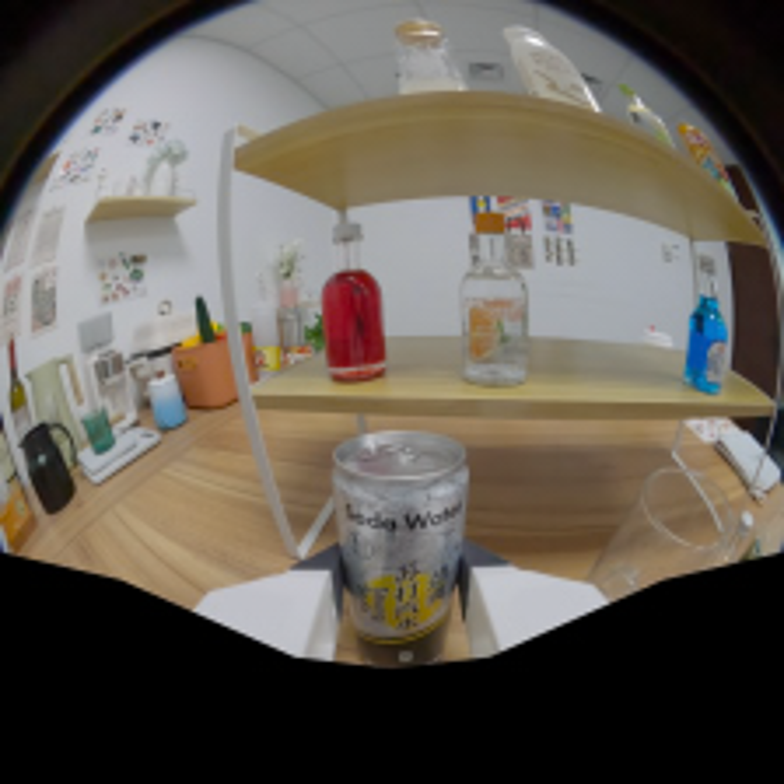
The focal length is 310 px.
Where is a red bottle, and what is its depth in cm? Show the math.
Pixel: (355, 309)
Edge pixels: (323, 295), (379, 295)
Apparent span = 379 − 323 = 56 px
Real span ≈ 3.4 cm
Depth = focal length × real span ÷ apparent span = 310 × 3.4 ÷ 56 = 18.8 cm
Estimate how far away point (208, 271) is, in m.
0.927
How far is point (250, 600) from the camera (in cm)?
6.6
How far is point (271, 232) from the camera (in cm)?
126.6
